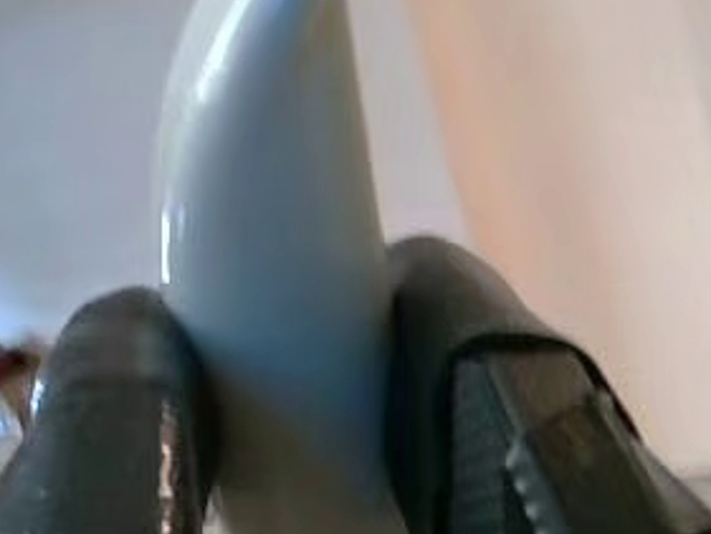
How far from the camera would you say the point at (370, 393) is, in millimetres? about 87 mm
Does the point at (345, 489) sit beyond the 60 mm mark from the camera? yes
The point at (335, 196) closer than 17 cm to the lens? yes
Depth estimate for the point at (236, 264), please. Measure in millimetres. about 84 mm
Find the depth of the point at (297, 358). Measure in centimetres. about 8.6 cm
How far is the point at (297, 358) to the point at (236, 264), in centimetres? about 0.9 cm
